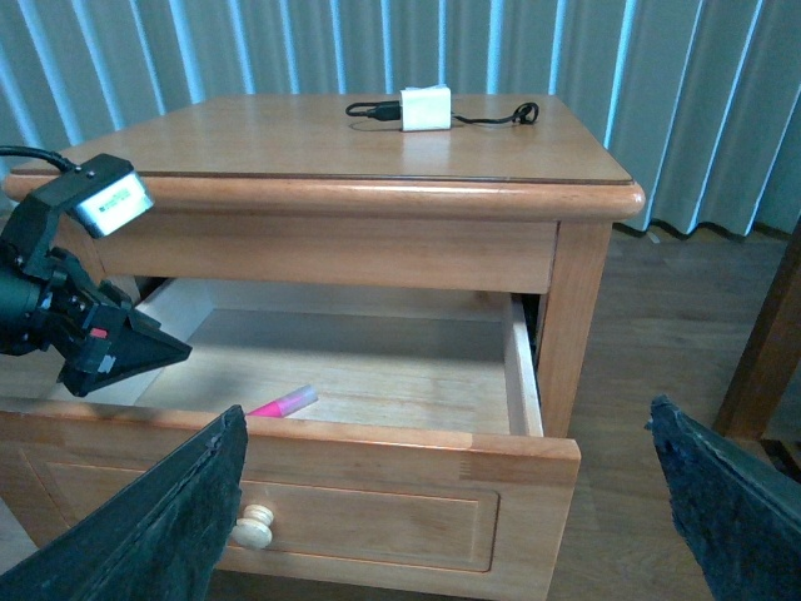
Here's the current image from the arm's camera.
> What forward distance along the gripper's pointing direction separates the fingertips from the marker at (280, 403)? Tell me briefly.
Still 250 millimetres.
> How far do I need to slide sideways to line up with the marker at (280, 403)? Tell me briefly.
Best guess: 111 millimetres left.
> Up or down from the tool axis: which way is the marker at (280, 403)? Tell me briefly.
You'd move down.
